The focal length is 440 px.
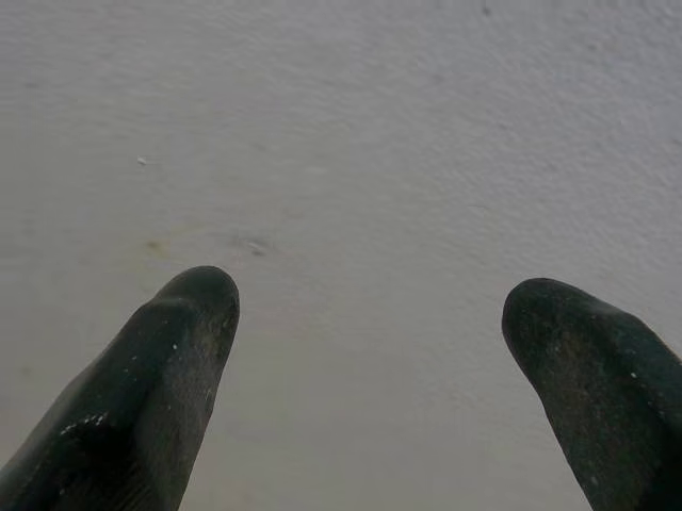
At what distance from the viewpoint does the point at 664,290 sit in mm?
210

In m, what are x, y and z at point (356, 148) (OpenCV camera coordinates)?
(0.006, -0.053, 0.215)

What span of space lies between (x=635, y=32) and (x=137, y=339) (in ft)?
0.655

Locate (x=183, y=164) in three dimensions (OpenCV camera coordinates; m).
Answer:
(-0.092, -0.052, 0.245)

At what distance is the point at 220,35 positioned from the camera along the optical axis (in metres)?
0.204

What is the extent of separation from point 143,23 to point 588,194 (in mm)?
229

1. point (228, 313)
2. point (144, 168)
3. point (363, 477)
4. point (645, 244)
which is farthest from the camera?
point (363, 477)

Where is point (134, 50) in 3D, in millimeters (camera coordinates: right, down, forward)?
(-107, -105, 218)

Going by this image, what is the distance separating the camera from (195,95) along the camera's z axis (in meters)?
0.222

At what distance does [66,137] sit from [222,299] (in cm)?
23.2

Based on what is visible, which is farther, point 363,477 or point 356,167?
point 363,477

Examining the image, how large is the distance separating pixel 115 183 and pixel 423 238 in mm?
190

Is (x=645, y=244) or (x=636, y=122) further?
(x=645, y=244)

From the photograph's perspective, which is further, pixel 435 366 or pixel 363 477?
pixel 363 477

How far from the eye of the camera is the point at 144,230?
0.911ft

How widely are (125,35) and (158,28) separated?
0.067 ft

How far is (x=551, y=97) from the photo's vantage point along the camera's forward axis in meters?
0.182

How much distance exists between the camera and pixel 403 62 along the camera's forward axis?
19.0 centimetres

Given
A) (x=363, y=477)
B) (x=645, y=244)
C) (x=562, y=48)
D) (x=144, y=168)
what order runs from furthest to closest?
(x=363, y=477)
(x=144, y=168)
(x=645, y=244)
(x=562, y=48)

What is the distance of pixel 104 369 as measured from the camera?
0.203ft

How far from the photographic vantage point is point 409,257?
237mm

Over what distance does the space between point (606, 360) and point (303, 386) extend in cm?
26.6

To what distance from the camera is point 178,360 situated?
0.223 feet
